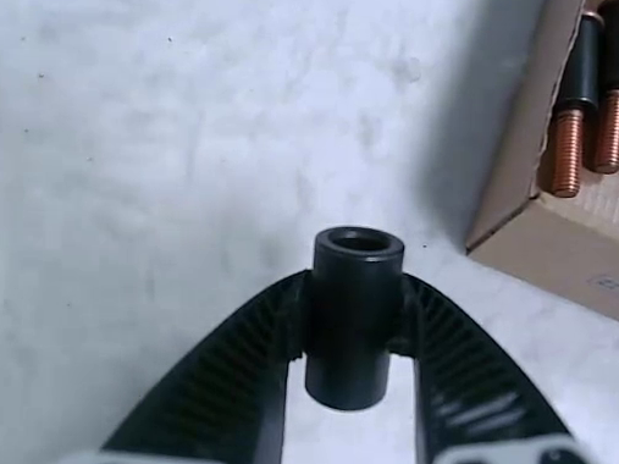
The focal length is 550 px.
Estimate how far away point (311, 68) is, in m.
0.21
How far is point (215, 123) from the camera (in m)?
0.20
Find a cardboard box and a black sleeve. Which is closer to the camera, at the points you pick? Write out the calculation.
Cardboard box: at (558, 244), depth ≈ 15.4 cm
Black sleeve: at (353, 322), depth ≈ 12.0 cm
Comparison: 12.0 < 15.4
Closer to the camera: black sleeve
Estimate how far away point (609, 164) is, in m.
0.19
